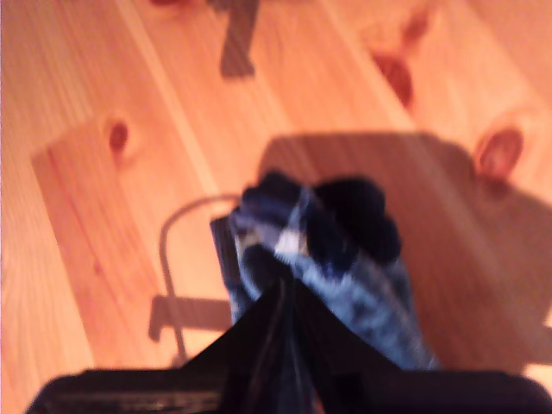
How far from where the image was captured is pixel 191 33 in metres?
0.215

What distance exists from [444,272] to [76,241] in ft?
0.605

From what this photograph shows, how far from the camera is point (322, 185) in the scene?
6.59 inches

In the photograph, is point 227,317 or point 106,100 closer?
point 227,317

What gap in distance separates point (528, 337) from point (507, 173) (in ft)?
0.213

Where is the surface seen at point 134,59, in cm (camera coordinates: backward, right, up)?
(-22.3, -8.3, 8.4)

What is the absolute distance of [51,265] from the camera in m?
0.214

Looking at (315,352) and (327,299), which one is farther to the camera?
(327,299)

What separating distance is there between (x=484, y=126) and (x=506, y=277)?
2.51 inches

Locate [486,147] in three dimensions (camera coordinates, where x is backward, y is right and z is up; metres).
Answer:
(-0.167, 0.087, 0.025)

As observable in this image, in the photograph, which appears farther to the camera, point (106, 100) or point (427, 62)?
point (106, 100)

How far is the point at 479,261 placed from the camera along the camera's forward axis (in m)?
0.160

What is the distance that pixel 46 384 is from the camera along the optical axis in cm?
20.3

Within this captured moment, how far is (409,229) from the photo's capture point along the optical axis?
0.169 m

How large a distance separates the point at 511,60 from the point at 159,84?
0.172 meters

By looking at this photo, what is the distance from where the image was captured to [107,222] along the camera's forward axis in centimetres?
20.9

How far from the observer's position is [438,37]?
0.595ft
